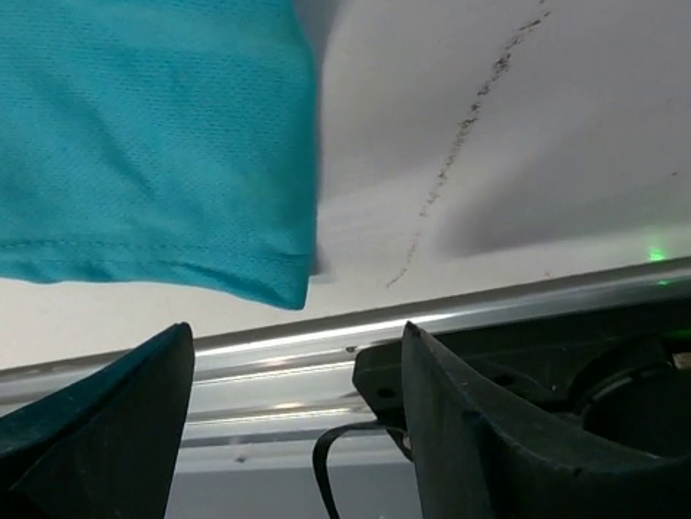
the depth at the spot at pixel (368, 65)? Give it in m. 0.127 m
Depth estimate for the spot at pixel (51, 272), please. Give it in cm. 17.4 cm
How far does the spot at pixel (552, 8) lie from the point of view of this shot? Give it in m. 0.114 m
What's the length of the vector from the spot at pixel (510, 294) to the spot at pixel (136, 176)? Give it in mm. 112 mm
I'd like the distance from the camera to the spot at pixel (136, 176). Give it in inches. 6.1 in
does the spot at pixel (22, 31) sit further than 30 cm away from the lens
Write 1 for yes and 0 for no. 0
